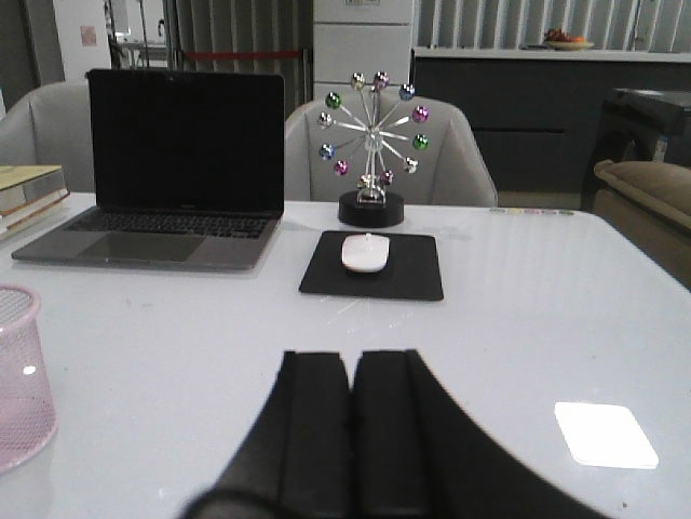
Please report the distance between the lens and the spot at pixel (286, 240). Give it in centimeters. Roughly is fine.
75
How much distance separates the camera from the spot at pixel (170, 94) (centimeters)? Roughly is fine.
80
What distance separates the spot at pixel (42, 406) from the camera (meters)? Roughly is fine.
0.37
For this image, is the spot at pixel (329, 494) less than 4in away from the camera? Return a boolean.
True
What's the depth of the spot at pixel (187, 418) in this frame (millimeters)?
402
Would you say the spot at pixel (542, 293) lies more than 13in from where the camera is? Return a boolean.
True
